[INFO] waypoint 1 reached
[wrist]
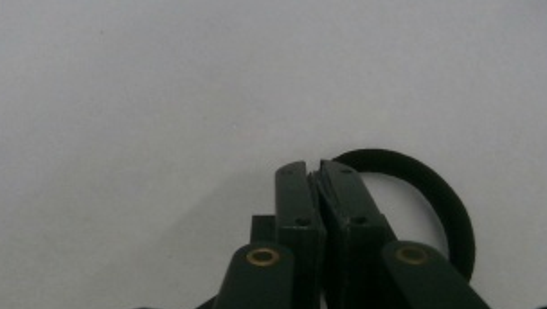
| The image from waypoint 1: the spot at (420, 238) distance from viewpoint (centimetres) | 10.0 |
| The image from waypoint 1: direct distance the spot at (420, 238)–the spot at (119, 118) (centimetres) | 9.6 |
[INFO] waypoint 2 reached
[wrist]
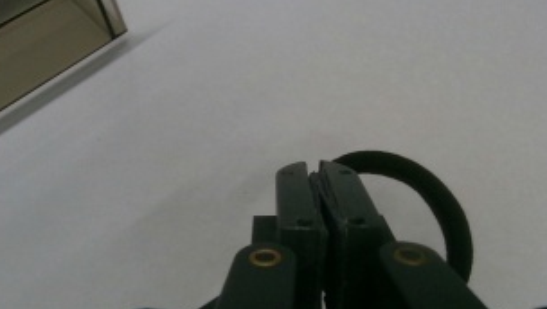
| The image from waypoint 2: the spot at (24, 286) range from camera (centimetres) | 12.5 |
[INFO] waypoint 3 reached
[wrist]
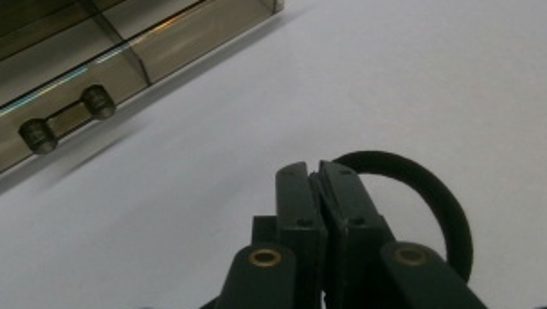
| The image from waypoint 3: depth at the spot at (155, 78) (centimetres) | 17.5 |
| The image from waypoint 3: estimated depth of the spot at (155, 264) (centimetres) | 14.6 |
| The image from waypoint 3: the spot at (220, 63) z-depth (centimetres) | 18.9 |
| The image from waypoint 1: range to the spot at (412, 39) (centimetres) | 14.4 |
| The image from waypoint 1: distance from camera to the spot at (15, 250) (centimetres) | 10.5 |
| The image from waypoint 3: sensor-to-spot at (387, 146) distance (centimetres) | 17.5 |
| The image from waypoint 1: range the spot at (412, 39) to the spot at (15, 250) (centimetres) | 14.5 |
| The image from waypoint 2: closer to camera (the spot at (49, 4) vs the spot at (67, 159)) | spot at (67, 159) |
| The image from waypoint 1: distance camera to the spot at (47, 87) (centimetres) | 12.7 |
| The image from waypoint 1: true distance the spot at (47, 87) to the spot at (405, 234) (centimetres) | 11.9 |
